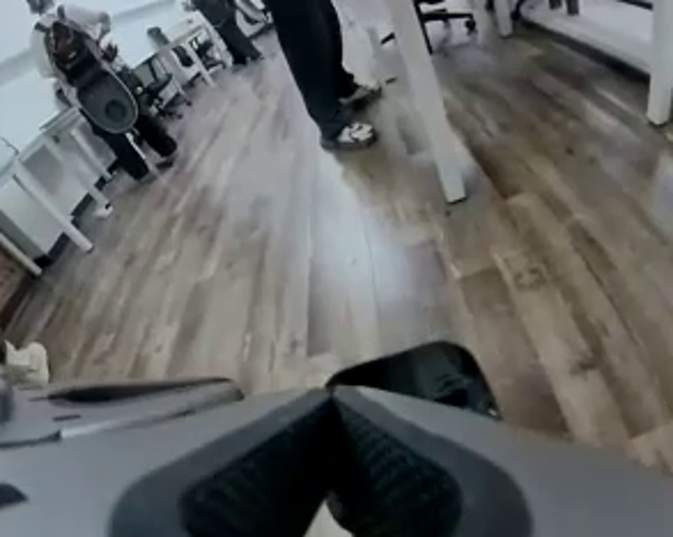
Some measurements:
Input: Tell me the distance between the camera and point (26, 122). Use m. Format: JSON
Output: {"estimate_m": 2.14}
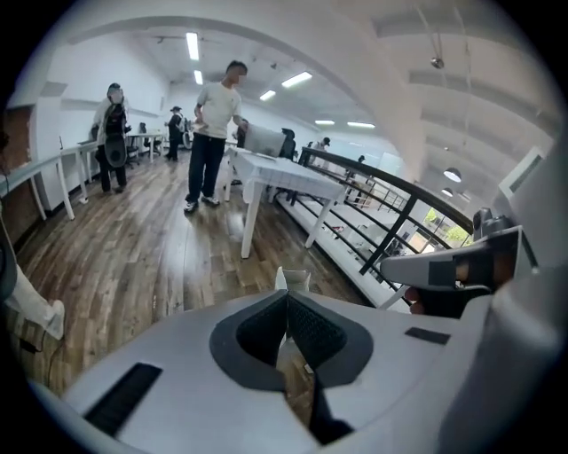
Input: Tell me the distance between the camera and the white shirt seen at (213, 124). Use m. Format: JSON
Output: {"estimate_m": 1.14}
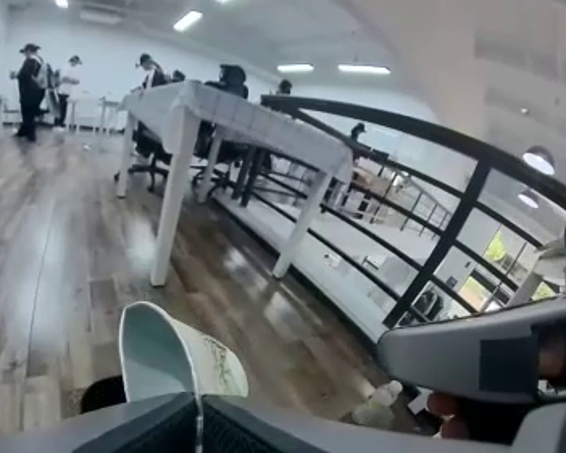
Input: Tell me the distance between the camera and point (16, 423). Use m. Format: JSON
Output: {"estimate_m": 0.20}
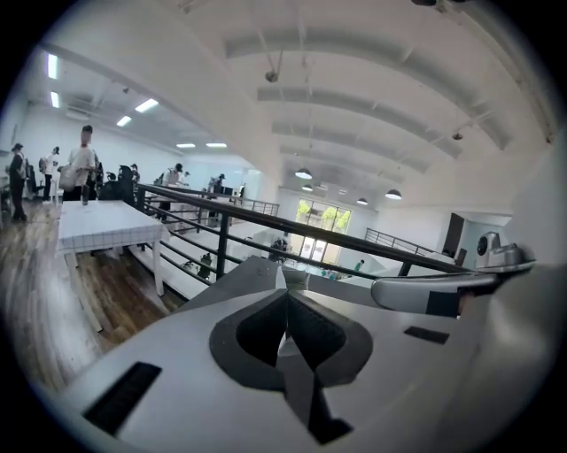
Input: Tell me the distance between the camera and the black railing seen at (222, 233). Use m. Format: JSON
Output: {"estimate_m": 0.99}
